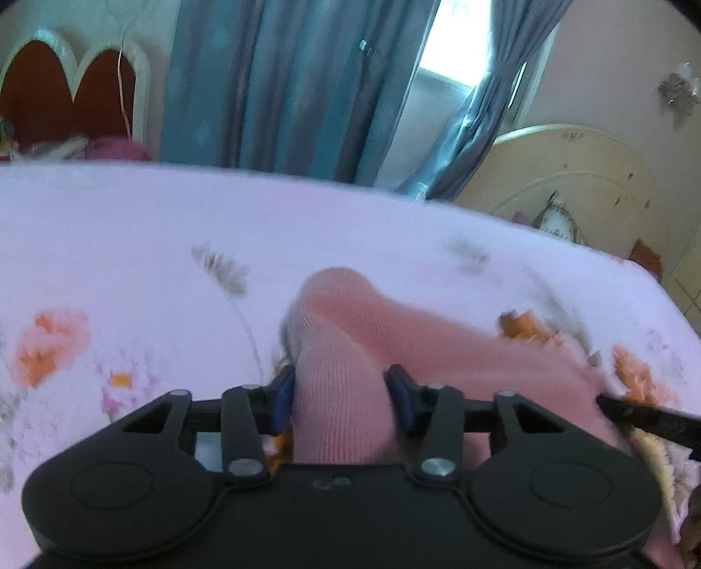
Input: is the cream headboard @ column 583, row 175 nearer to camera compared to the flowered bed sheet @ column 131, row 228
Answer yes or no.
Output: no
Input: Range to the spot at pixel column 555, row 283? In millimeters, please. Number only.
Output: 325
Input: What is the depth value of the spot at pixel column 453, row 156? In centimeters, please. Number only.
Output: 105.3
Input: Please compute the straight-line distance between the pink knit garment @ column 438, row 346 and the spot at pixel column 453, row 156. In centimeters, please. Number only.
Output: 108.9
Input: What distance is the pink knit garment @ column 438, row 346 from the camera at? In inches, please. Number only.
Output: 6.6
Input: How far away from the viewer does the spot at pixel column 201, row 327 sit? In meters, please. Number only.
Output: 0.173
